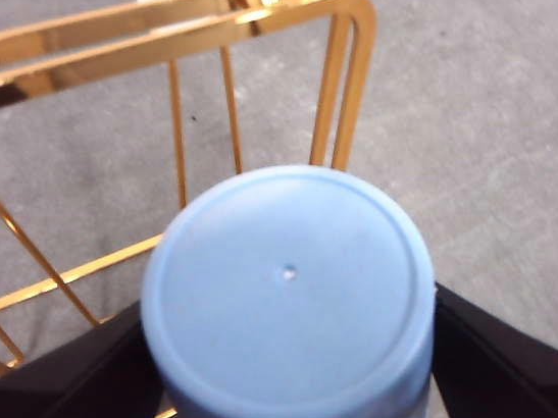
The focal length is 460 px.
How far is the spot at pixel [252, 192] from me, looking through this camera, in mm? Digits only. 105
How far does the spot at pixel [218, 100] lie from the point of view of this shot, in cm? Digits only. 34.4
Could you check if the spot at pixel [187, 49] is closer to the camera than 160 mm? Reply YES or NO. YES
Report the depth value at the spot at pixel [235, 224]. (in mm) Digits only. 100
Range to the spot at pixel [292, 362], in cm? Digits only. 8.2
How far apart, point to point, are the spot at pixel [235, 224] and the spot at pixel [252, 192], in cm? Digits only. 1.0
